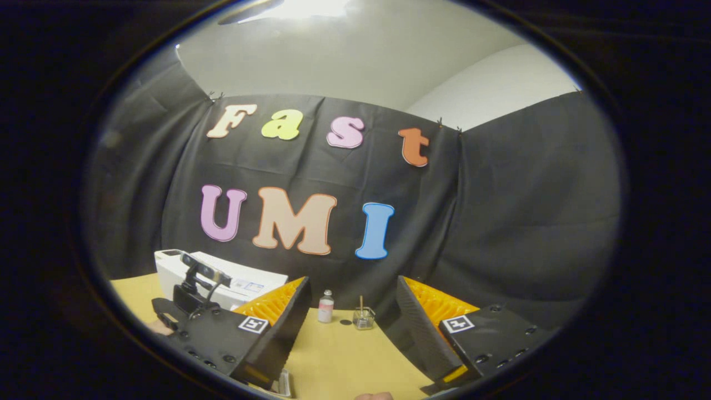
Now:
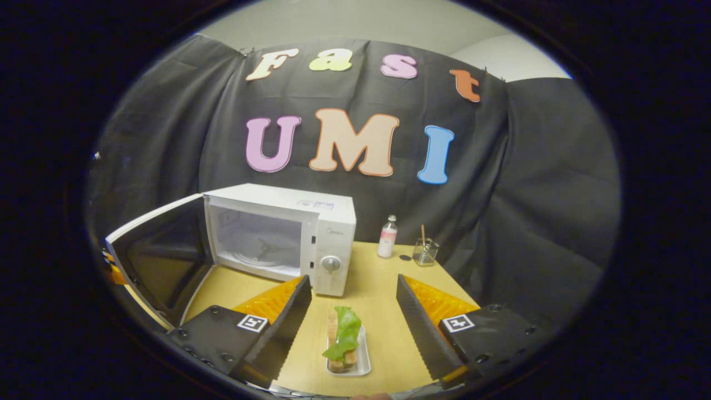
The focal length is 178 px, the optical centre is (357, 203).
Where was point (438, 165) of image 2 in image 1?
[377, 242]
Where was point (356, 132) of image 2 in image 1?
[295, 213]
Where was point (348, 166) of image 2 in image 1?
[287, 245]
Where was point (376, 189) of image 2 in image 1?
[316, 265]
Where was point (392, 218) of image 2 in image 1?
[328, 292]
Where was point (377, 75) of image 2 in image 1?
[322, 145]
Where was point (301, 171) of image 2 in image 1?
[247, 245]
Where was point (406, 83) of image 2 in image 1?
[349, 154]
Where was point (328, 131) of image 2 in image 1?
[269, 210]
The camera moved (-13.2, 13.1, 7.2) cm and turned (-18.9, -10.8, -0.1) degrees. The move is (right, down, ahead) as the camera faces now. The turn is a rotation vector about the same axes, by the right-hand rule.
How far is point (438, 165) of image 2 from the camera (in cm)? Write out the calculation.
Same point in image 1: (377, 242)
Lens distortion: too large to triangulate
Estimated depth ≈ 77.9 cm
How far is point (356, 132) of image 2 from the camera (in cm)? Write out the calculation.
Same point in image 1: (295, 213)
Lens distortion: too large to triangulate
Estimated depth ≈ 73.6 cm
